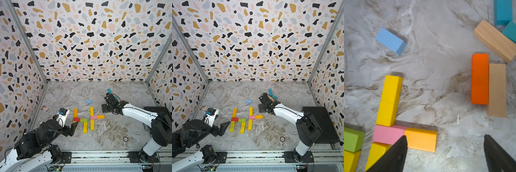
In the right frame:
how far is it the spot at pixel (396, 83) to the orange block located at (479, 79) approx 15.9 cm
How much distance separates the camera from the orange block located at (479, 79)? 16.5 cm.
Tell me whether the spot at pixel (396, 83) is closer to the camera than the spot at pixel (468, 123). Write 1 for yes and 0 for no. 0
From where this photo was taken, how far away is the spot at pixel (482, 27)? 17.4 cm or so.
What's the z-distance of the spot at pixel (438, 48) from the camera? It's about 20.7 cm away.
Taking 20 cm as the threshold, is the spot at pixel (360, 46) beyond it from the camera? Write 1 for yes and 0 for no. 1
Camera-to-spot at pixel (458, 115) range? 18.0 cm.
